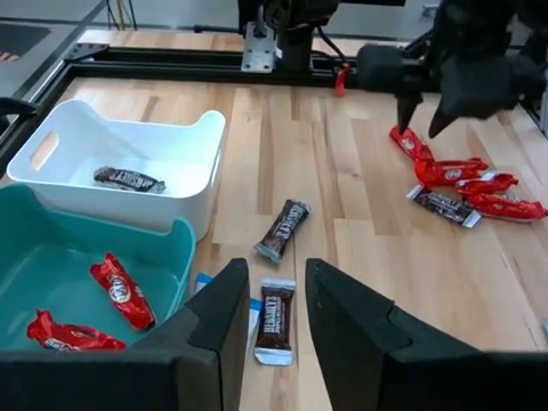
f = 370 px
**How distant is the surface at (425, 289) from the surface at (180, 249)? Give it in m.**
0.237 m

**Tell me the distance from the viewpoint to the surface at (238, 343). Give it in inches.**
3.1 in

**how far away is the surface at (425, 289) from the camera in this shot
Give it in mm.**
370 mm

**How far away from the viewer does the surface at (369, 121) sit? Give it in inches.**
21.8 in

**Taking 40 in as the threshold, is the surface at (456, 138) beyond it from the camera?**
no

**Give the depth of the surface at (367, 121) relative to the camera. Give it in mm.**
554 mm

